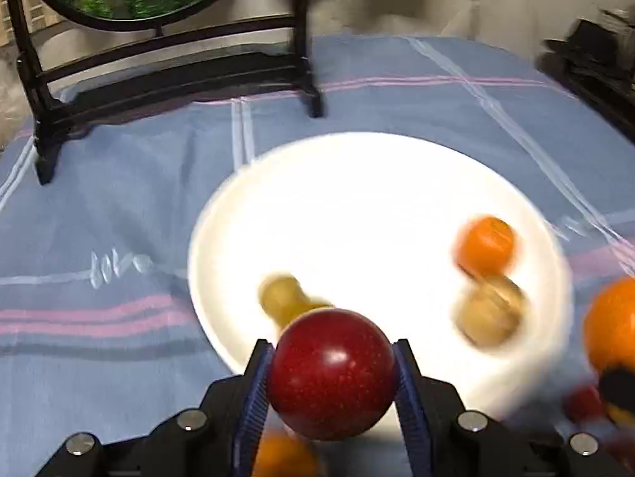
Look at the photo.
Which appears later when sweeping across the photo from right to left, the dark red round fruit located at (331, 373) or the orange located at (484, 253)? the dark red round fruit
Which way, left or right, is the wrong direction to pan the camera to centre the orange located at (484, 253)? left
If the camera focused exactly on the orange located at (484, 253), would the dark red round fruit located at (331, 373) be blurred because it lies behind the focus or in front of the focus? in front of the focus
